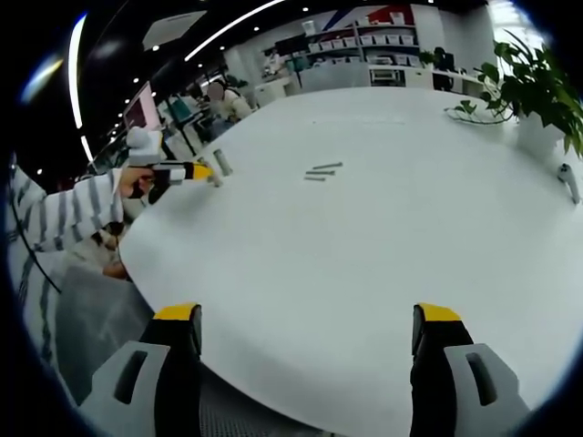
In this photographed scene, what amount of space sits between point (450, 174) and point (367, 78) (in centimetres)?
88.8

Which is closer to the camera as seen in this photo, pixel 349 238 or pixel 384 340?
pixel 384 340

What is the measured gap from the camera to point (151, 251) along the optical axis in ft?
1.040

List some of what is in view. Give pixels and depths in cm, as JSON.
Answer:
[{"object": "cotter pins", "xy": [327, 172], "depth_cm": 31.7}]

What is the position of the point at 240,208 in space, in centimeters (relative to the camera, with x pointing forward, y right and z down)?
(31.5, -10.3, -2.4)

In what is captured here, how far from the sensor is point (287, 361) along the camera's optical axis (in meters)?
0.141

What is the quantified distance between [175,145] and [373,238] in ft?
7.335

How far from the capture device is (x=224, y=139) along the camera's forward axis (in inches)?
26.90

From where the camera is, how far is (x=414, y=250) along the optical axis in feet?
0.591

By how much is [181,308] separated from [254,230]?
0.203 meters

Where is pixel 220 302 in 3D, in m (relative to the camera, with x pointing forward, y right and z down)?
(0.201, -0.095, 0.094)

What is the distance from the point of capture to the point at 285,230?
25.2 cm

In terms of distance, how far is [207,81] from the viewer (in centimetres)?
387.8

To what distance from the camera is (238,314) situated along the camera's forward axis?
18.6 centimetres

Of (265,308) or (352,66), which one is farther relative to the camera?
(352,66)

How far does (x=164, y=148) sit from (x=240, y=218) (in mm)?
842

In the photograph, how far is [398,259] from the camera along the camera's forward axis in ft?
0.591

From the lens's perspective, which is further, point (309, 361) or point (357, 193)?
point (357, 193)
